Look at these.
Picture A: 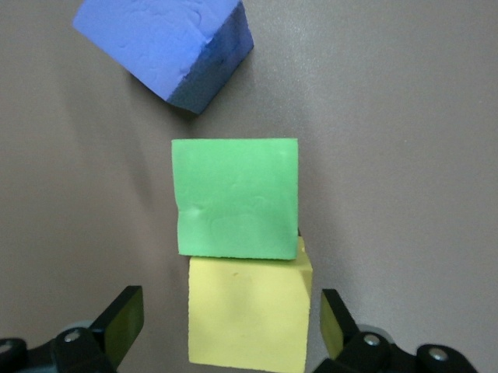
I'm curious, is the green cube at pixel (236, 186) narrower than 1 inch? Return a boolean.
False
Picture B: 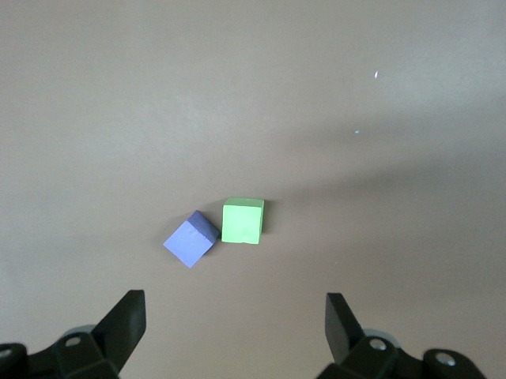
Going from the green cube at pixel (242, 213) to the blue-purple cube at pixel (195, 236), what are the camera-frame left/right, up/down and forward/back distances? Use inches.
left by 3.0, down by 1.5, forward by 0.5
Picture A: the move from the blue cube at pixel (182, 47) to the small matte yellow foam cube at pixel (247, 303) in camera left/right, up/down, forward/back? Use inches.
right by 1.2, down by 4.9, forward by 0.6
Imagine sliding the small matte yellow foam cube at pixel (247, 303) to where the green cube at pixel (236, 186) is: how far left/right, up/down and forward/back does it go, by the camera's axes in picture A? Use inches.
left by 0.2, up by 2.4, back by 0.4
